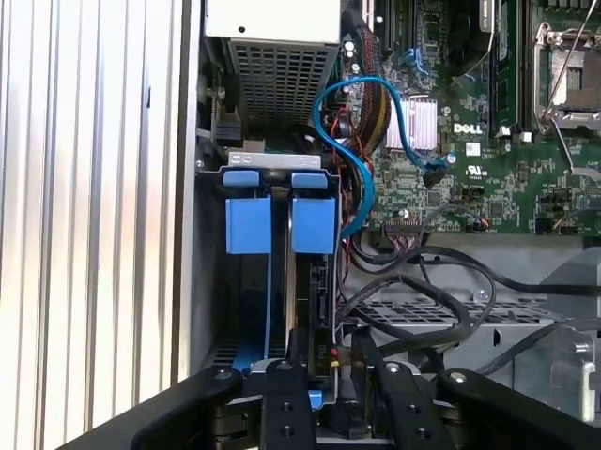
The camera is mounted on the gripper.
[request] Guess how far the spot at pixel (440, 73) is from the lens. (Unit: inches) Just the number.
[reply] 12.7
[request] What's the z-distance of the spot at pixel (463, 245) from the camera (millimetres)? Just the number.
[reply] 335
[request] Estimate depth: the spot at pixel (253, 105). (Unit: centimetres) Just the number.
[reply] 25.1
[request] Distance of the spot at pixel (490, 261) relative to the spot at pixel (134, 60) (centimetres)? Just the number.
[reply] 36.3
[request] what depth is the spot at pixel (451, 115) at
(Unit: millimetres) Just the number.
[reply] 323
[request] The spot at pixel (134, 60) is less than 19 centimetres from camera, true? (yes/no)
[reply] no
